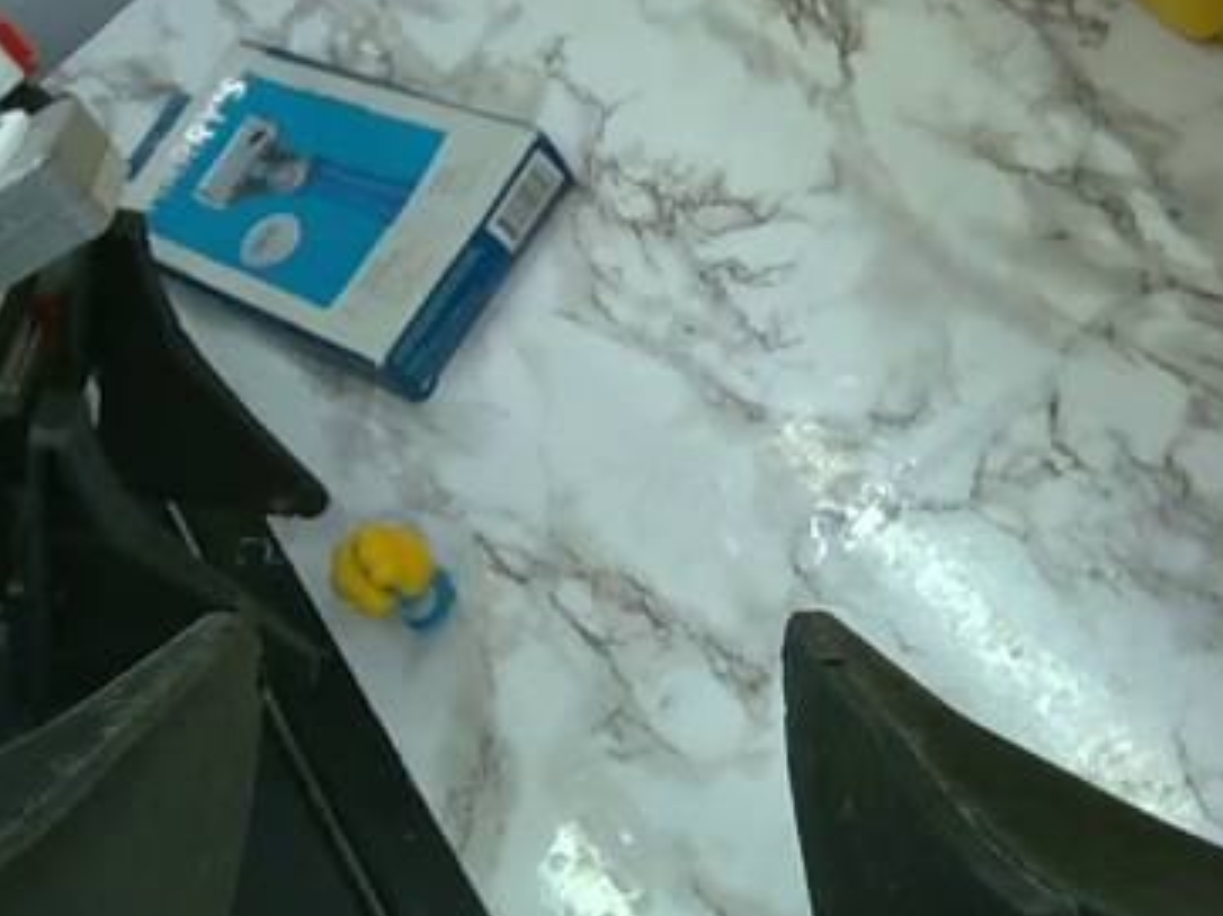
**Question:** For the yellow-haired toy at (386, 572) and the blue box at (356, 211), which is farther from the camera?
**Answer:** The blue box

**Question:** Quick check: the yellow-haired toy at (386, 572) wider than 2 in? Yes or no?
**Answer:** No

